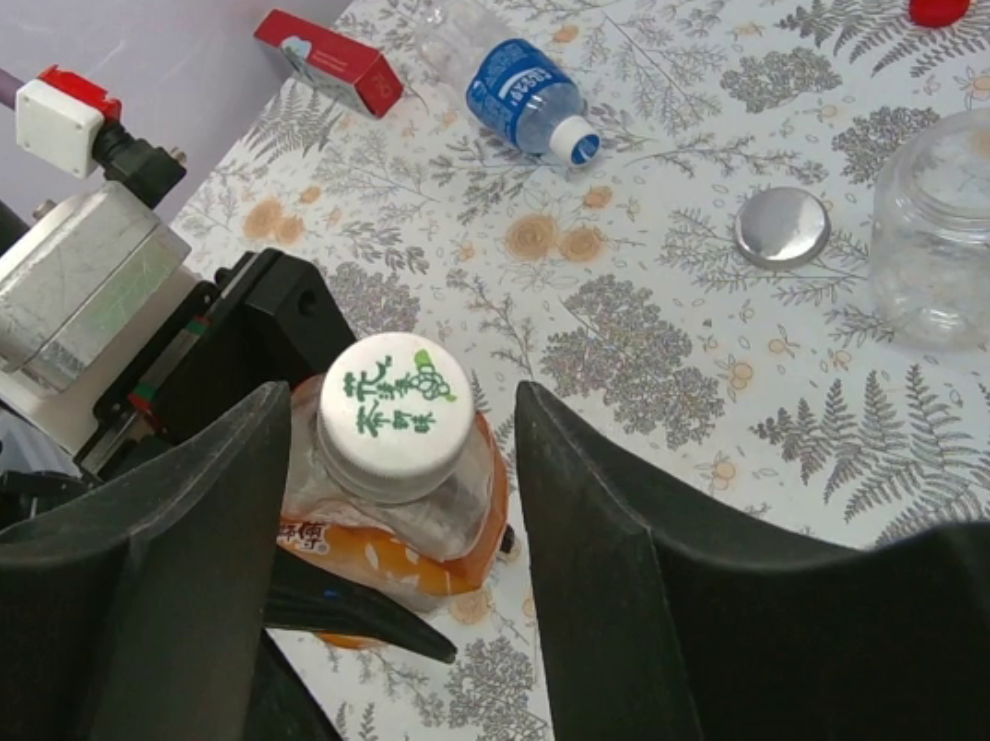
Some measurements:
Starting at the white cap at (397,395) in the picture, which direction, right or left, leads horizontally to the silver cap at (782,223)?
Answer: Right.
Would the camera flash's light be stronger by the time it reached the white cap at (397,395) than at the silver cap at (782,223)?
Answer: Yes.
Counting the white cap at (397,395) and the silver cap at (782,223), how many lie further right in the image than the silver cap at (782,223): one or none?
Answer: None.
